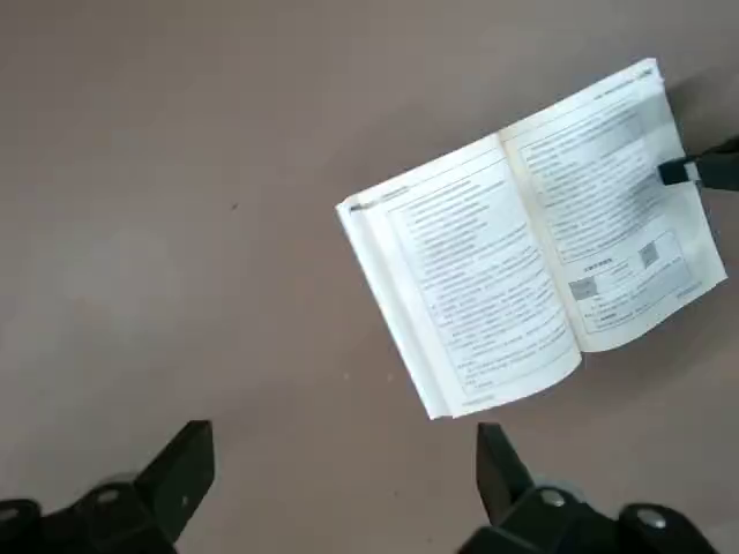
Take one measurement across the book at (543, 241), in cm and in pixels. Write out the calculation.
True size: about 23.9 cm
Opposite edges: (493, 133), (594, 351)
Size in the image = sqrt((594 - 493)^2 + (351 - 133)^2) = 240 px
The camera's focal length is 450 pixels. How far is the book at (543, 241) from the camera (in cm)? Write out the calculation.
Distance = focal length * true size / size in the image = 450 * 23.9 / 240 = 44.8 cm
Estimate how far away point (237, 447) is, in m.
0.450
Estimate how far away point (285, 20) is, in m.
0.386
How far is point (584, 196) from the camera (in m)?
0.406
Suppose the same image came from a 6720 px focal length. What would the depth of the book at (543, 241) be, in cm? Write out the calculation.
Distance = focal length * true size / size in the image = 6720 * 23.9 / 240 = 669.2 cm
